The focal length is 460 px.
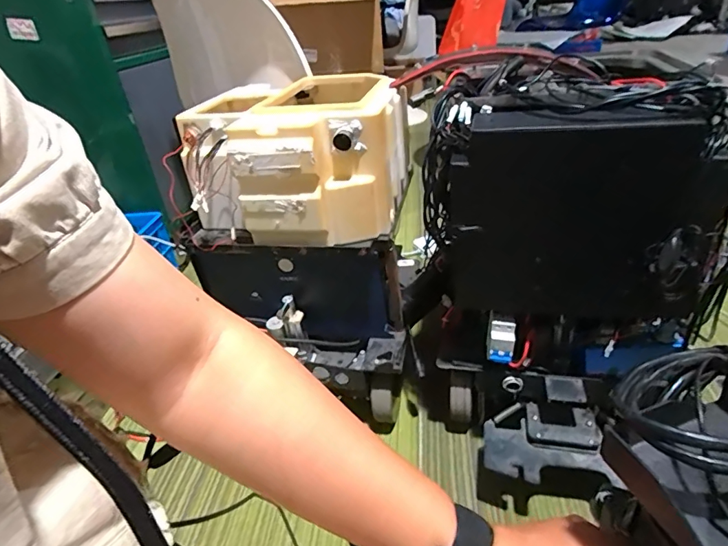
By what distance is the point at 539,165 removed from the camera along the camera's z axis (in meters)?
0.59

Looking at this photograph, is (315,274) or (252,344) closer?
(252,344)

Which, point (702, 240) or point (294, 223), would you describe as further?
point (294, 223)

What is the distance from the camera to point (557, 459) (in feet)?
2.36

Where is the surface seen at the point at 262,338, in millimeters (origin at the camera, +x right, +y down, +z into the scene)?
(-63, 40, 295)

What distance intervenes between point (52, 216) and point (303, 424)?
0.16m

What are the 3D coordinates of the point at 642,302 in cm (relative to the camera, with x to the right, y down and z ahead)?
(39.0, 4.0, 63.2)

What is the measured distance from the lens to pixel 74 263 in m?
0.21

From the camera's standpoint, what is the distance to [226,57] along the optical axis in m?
1.12

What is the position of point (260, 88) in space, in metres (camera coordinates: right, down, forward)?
(-0.219, -0.395, 0.955)

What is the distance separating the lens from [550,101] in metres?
0.56

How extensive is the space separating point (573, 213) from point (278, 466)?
508 millimetres

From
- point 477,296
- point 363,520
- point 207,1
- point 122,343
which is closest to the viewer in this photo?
point 122,343

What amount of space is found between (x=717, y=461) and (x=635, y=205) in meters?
0.46

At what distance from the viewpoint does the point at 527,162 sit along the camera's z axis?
589 mm

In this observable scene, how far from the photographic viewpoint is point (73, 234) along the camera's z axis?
8.19 inches

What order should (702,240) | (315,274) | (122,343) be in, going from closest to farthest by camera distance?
(122,343)
(702,240)
(315,274)

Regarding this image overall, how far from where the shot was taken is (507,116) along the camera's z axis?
1.867ft

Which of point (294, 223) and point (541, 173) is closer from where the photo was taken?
point (541, 173)

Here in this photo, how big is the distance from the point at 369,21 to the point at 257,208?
44.85 inches

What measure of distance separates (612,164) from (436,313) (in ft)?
1.88

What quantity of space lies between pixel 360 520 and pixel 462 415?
23.78 inches

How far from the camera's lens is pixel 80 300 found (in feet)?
0.71
